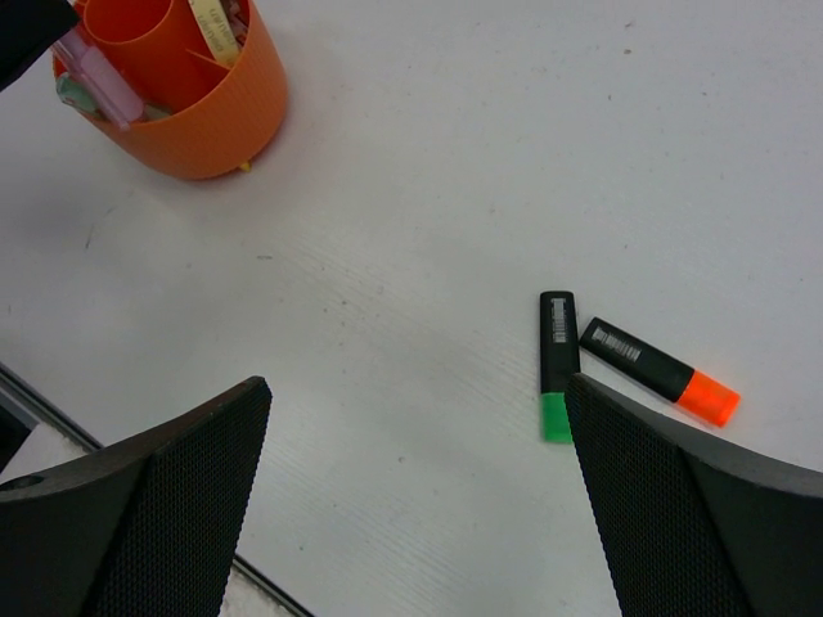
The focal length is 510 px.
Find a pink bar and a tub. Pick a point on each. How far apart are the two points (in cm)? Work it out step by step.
Pink bar: pixel (93, 75), depth ≈ 31.6 cm
Tub: pixel (193, 116), depth ≈ 33.7 cm
Difference across the image ≈ 5.7 cm
Depth difference = 33.7 - 31.6 = 2.1 cm
Total distance = √(difference across the image² + depth difference²) = √(5.7² + 2.1²) = 6.1 cm
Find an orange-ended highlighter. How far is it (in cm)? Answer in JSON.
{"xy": [659, 373], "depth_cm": 33.3}
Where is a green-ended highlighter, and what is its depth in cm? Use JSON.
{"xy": [556, 366], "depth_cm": 34.2}
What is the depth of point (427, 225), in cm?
39.5
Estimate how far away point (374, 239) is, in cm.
39.6
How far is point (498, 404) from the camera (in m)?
0.35
